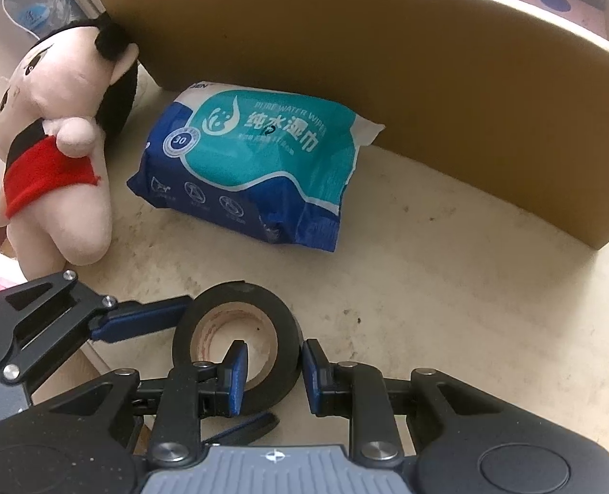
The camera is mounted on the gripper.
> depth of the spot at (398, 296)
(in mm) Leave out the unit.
175
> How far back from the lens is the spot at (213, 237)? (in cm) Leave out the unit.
20.4
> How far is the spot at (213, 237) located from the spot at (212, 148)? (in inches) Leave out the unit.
2.4
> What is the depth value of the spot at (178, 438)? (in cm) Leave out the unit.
5.8
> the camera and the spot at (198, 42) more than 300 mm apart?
Nope.
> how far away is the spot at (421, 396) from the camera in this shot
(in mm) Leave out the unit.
82
